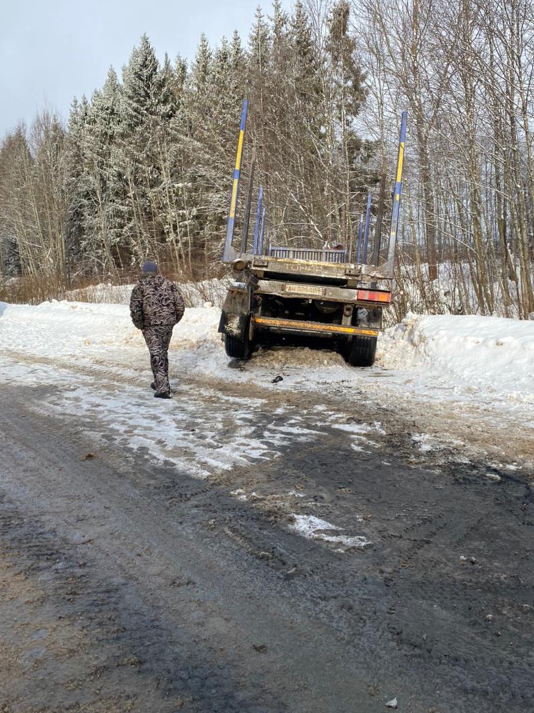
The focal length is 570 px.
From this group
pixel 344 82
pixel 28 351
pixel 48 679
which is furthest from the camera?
pixel 344 82

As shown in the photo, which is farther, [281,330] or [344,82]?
[344,82]

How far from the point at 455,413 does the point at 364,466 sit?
2.21 meters

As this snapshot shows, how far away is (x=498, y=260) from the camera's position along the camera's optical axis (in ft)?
46.7

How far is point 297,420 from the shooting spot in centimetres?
577

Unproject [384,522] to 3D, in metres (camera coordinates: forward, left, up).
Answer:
(3.36, -0.69, -0.97)

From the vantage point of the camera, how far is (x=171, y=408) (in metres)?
6.32

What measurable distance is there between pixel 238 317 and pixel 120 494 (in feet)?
16.1

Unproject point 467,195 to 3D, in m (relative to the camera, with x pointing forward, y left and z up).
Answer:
(13.79, -4.90, 3.94)

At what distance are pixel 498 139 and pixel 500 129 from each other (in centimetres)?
21

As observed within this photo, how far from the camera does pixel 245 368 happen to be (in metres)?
8.93

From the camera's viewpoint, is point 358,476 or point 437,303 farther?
point 437,303

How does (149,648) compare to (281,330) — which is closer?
(149,648)

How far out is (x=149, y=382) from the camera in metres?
8.11

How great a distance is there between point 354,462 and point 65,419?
315 centimetres

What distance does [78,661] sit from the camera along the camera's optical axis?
84.6 inches

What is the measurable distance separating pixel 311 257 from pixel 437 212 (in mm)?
5967

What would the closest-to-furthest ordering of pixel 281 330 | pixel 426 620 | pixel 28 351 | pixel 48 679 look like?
pixel 48 679 < pixel 426 620 < pixel 281 330 < pixel 28 351

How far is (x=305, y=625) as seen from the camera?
7.85 ft

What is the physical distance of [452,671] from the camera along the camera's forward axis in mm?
2119

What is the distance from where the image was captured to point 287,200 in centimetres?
1882

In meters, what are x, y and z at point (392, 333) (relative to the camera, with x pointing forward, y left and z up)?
(10.73, -2.37, 0.44)

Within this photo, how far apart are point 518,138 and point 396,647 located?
12967 mm
